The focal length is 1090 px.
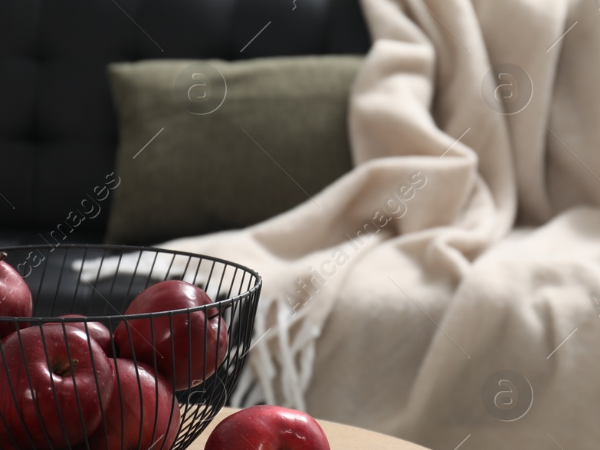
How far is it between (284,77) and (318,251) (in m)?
0.33

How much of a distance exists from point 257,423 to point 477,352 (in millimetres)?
777

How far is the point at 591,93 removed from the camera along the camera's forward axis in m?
1.79

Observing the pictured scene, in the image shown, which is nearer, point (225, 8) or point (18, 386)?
point (18, 386)

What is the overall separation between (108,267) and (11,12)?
0.63 metres

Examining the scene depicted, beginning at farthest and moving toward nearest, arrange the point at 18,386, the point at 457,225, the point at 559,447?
the point at 457,225 > the point at 559,447 > the point at 18,386

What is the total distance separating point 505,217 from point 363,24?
45 centimetres

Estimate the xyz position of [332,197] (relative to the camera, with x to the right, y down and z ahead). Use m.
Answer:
(0.05, -0.04, 1.68)

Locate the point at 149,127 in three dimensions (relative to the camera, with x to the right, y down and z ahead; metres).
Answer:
(-0.24, -0.16, 1.79)

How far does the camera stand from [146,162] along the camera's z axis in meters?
1.77

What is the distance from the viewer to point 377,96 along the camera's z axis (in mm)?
1750

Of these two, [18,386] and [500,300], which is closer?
[18,386]

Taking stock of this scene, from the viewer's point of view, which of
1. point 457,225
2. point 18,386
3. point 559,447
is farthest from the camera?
point 457,225

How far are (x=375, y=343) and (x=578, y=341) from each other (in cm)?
26

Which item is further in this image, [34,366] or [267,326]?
[267,326]

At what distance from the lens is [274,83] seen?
1800 mm

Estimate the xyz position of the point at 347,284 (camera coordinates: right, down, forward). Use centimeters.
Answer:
(6, 8, 148)

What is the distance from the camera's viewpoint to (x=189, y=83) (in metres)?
1.81

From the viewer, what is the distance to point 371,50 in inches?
72.8

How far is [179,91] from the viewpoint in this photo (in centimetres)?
180

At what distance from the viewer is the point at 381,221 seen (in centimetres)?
168

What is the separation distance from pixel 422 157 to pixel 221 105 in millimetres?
342

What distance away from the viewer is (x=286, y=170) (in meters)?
1.76
